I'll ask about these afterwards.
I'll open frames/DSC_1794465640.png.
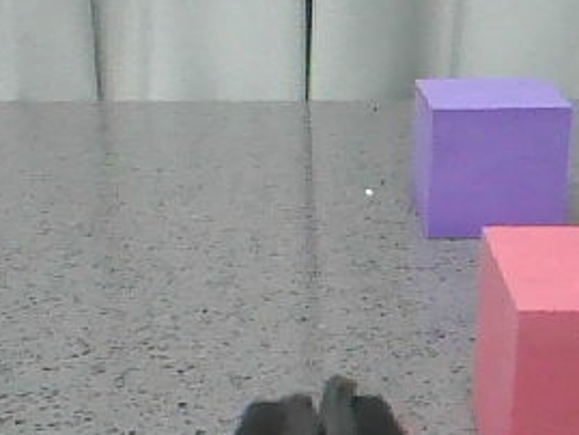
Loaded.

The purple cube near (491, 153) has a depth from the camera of 45.2 cm.
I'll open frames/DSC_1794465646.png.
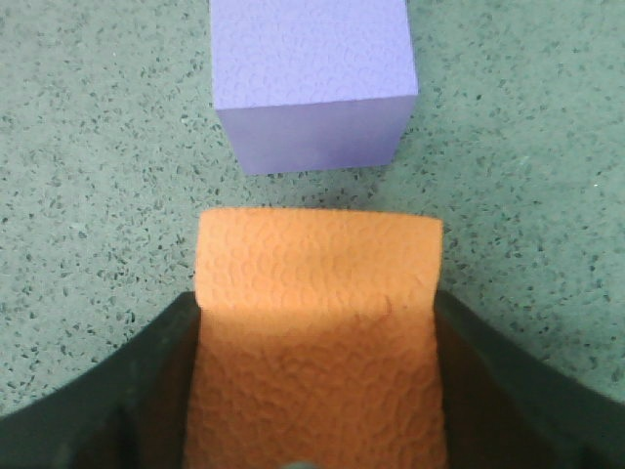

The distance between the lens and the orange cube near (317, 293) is 10.6 cm.
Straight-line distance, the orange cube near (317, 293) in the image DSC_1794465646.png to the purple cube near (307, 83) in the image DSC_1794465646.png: 6.6 cm.
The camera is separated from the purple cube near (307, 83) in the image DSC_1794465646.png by 14.1 cm.
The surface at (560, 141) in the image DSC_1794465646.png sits 19.8 cm from the camera.
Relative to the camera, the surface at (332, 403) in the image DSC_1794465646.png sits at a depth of 9.8 cm.
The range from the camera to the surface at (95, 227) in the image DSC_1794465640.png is 48.7 cm.
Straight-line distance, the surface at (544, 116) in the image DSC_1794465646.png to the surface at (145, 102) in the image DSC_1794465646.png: 16.8 cm.
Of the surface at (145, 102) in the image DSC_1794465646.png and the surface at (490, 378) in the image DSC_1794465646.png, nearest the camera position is the surface at (490, 378) in the image DSC_1794465646.png.
